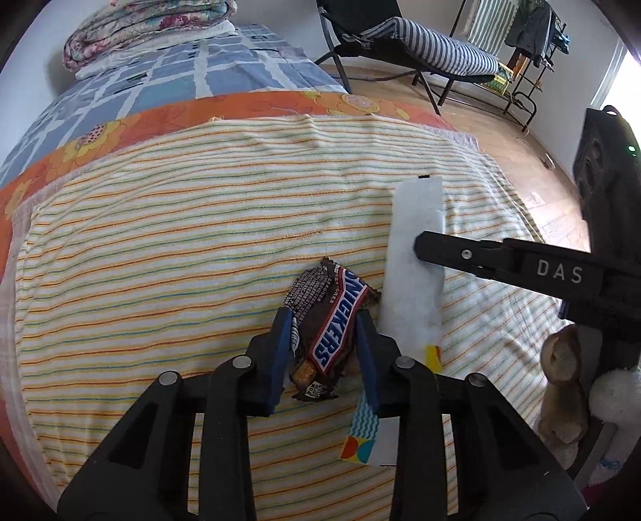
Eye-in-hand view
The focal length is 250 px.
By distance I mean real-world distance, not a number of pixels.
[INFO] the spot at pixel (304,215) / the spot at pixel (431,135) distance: 23.7 cm
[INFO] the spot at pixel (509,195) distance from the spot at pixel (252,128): 33.6 cm
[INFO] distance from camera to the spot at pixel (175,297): 11.7 cm
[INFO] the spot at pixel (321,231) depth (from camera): 15.9 cm
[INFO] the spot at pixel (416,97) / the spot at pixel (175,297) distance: 162.3 cm
